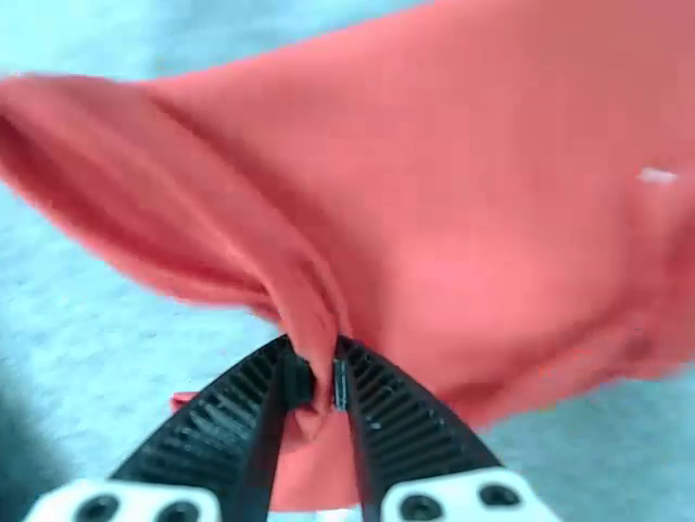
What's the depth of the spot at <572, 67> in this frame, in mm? 147 mm
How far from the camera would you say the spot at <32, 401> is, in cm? 18.5 cm
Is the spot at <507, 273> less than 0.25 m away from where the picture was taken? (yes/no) Yes
